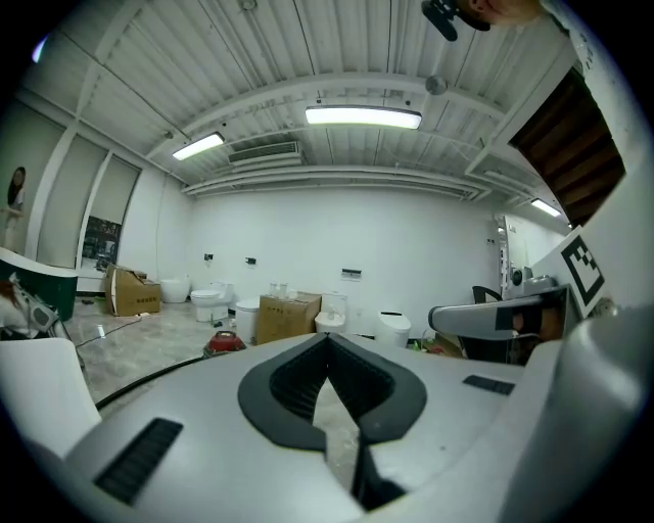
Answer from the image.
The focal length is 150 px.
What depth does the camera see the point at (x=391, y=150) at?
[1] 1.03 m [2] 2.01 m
2
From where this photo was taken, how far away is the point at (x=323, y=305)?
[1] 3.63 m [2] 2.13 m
2
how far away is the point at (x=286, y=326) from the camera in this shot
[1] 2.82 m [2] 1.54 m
2
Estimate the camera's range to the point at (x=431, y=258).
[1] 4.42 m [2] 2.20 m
2
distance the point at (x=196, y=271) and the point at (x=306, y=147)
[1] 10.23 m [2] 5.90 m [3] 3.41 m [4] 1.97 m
3
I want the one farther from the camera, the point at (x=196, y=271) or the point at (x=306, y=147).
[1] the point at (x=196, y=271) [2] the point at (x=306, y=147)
1
